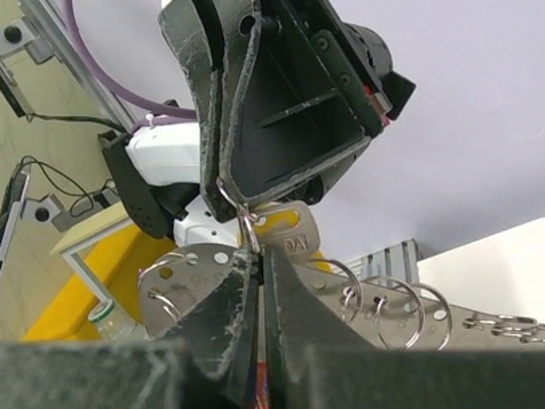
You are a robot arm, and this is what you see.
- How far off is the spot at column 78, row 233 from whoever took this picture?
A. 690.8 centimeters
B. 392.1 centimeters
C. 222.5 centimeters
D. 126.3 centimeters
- C
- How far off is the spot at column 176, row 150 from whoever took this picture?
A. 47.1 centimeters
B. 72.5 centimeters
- A
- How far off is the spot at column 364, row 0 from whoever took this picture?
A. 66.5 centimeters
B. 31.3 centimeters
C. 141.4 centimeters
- A
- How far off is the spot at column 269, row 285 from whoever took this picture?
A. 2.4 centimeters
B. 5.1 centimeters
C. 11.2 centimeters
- C
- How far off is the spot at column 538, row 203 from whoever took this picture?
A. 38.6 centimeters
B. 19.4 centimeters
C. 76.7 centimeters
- C
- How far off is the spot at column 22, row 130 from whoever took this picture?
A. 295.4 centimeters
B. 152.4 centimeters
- A
